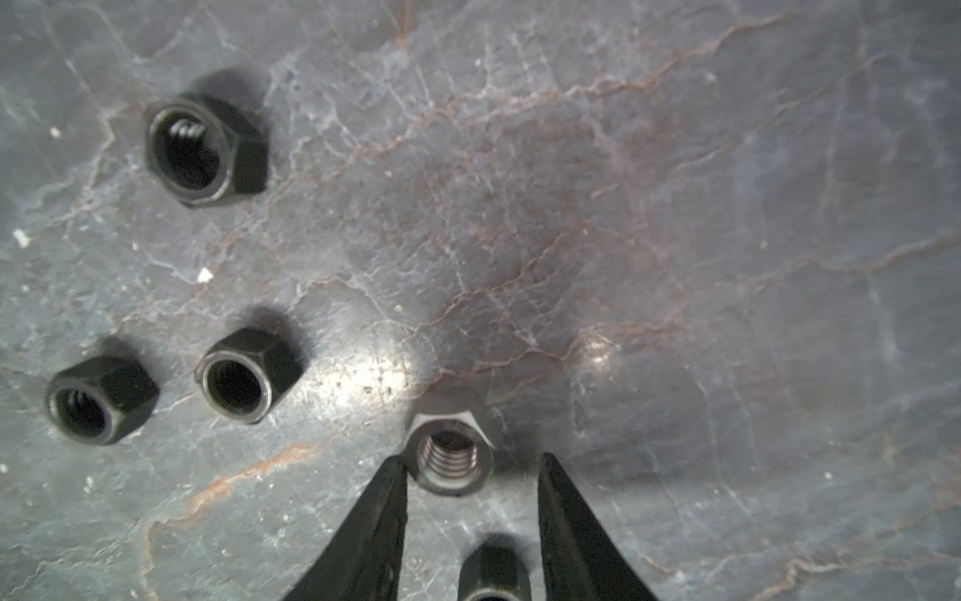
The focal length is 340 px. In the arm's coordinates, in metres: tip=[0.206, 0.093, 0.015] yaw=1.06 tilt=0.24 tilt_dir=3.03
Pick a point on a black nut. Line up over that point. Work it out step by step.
Black nut: pixel (225, 159)
Where the gripper would land: (468, 480)
Gap right in the image ~ -0.051 m
Gap up in the image ~ 0.079 m
Image right, in the arm's axes = (cos(yaw), sin(yaw)) = (cos(1.06), sin(1.06)) = (0.489, 0.872)
Image up, in the arm's axes = (-sin(yaw), cos(yaw)) = (-0.872, 0.489)
Move = gap right * image right + gap up * image up = -0.051 * (0.489, 0.872) + 0.079 * (-0.872, 0.489) = (-0.094, -0.006) m
New position = tip + move = (0.206, 0.093) + (-0.094, -0.006) = (0.112, 0.087) m
Length of the move = sqrt((-0.094)**2 + (-0.006)**2) = 0.094 m
Already lined up (within 0.02 m)? 0.094 >= 0.02, so no
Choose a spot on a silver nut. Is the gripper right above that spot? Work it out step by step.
Silver nut: pixel (452, 428)
Where the gripper would land: (468, 480)
Gap right in the image ~ -0.004 m
Gap up in the image ~ 0.017 m
Image right, in the arm's axes = (cos(yaw), sin(yaw)) = (cos(1.06), sin(1.06)) = (0.489, 0.872)
Image up, in the arm's axes = (-sin(yaw), cos(yaw)) = (-0.872, 0.489)
Move = gap right * image right + gap up * image up = -0.004 * (0.489, 0.872) + 0.017 * (-0.872, 0.489) = (-0.017, 0.005) m
New position = tip + move = (0.206, 0.093) + (-0.017, 0.005) = (0.189, 0.098) m
Length of the move = sqrt((-0.017)**2 + 0.005**2) = 0.018 m
Lined up (within 0.02 m)? 0.018 < 0.02, so yes
